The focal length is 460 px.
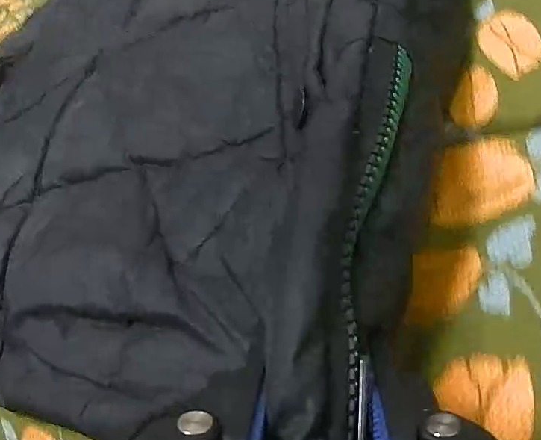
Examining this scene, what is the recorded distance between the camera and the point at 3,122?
383 millimetres

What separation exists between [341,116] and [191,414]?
109mm

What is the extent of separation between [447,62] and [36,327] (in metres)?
0.23

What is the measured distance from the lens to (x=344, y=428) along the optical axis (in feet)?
0.32

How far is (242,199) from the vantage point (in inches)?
6.90

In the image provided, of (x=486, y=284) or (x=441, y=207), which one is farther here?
(x=441, y=207)

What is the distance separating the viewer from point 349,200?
0.13m

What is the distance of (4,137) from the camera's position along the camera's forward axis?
1.130ft

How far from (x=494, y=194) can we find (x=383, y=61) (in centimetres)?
7.0

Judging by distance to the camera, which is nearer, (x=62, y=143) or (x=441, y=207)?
(x=441, y=207)

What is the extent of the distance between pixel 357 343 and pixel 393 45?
11.3cm

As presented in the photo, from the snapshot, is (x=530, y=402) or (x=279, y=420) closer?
(x=279, y=420)

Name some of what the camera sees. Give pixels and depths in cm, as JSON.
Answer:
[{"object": "jacket", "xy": [147, 146], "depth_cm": 22.3}]

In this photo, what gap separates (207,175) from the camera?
7.53 inches

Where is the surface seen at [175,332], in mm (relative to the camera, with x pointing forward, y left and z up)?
(159, 34, -40)

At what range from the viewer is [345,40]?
179mm

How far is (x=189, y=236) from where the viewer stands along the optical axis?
17.6 centimetres

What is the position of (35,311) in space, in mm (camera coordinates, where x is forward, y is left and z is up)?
(211, 121, -46)
